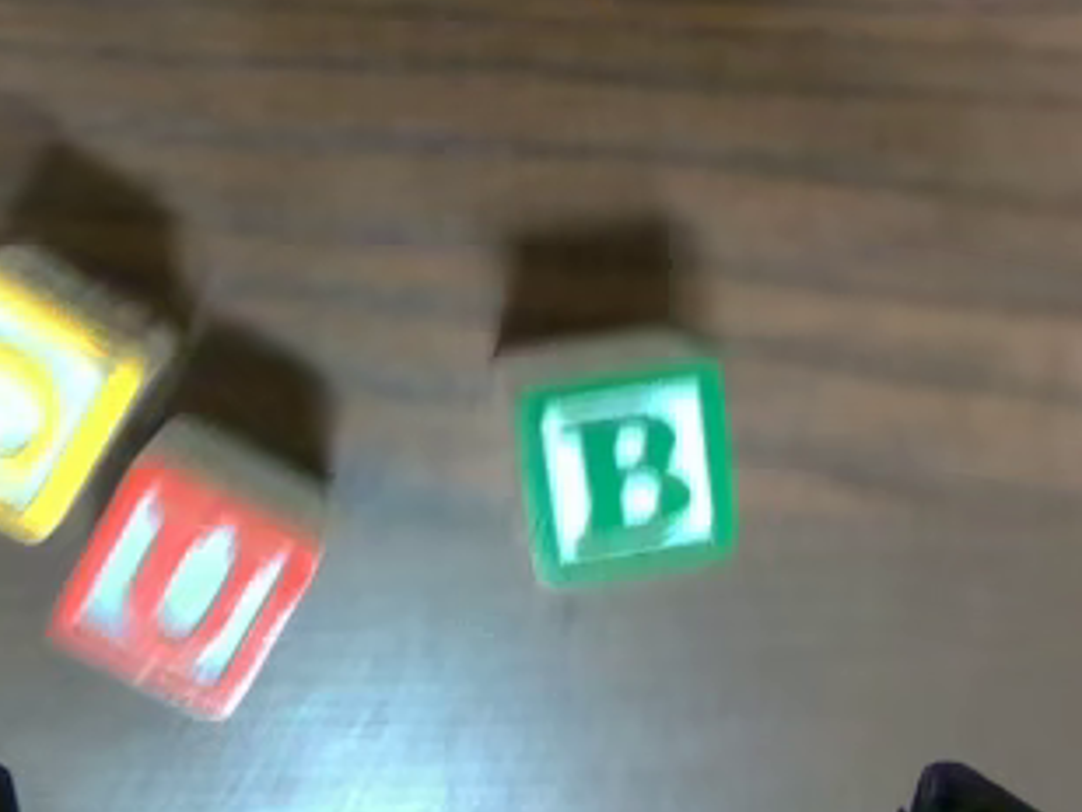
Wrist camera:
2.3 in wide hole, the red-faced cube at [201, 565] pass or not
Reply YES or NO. YES
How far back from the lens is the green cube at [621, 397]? 6.3 in
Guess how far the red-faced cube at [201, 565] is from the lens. 6.4 in
